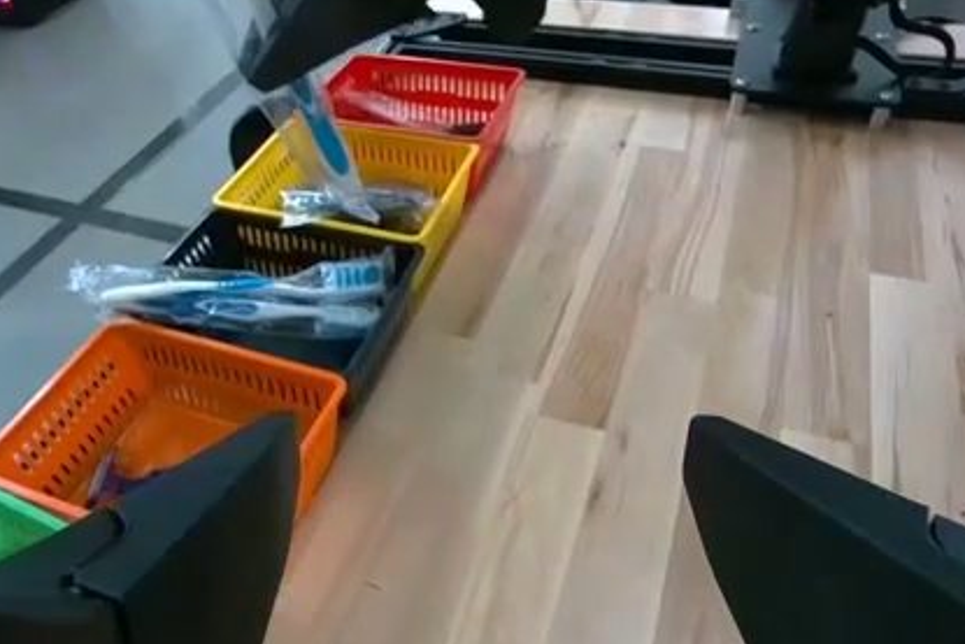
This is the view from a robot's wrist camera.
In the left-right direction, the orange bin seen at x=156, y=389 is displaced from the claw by 171 mm to the left.
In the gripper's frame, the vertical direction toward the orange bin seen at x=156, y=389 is down.
